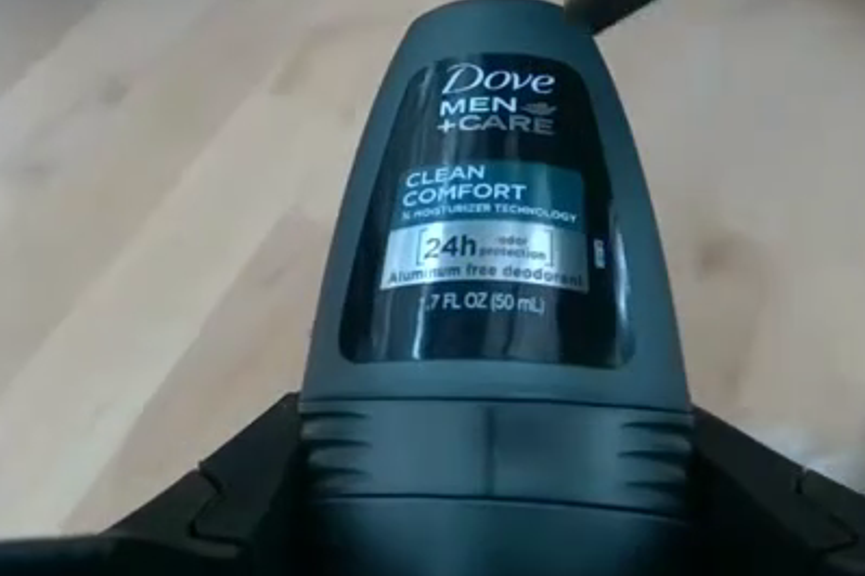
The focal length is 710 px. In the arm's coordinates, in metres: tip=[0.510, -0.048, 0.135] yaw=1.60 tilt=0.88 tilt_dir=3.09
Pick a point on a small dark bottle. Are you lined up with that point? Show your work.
Small dark bottle: at (484, 213)
Spot straight below the gripper: (478, 406)
Gap right in the picture ≈ -0.006 m
Gap up in the picture ≈ 0.010 m
Picture right, in the arm's axes = (cos(yaw), sin(yaw)) = (cos(1.60), sin(1.60)) = (-0.029, 1.000)
Picture up, in the arm's axes = (-sin(yaw), cos(yaw)) = (-1.000, -0.029)
Move = gap right × picture right + gap up × picture up = -0.006 × (-0.029, 1.000) + 0.010 × (-1.000, -0.029) = (-0.010, -0.006) m
Target = tip + move = (0.510, -0.048) + (-0.010, -0.006) = (0.500, -0.054) m
Distance to move = √((-0.010)² + (-0.006)²) = 0.012 m
Lined up (within 0.02 m)? 0.012 < 0.02, so yes
